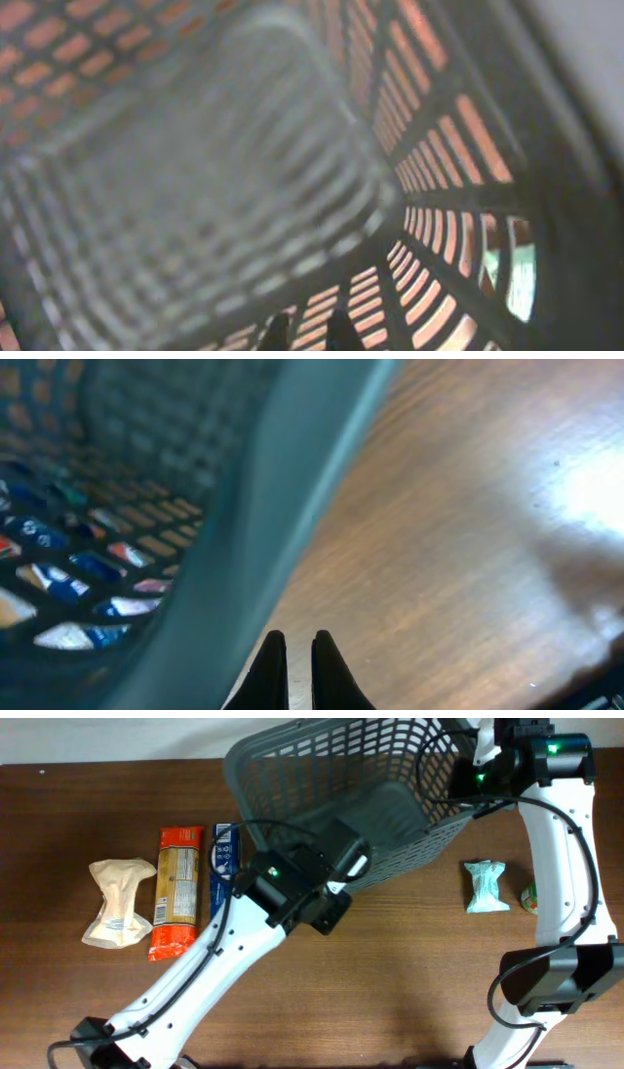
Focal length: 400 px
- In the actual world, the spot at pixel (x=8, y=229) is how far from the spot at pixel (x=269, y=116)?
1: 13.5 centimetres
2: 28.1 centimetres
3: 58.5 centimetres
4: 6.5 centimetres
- 2
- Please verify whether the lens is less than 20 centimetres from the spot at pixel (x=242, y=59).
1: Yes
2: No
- 2
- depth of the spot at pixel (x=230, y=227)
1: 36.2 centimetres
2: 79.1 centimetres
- 1
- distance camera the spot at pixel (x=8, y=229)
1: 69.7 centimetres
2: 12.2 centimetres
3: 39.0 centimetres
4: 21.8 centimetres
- 3
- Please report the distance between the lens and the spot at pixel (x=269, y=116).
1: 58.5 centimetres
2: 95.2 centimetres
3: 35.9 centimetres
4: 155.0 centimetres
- 3
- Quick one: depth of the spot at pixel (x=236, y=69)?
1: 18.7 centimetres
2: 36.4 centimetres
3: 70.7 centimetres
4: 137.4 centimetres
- 2
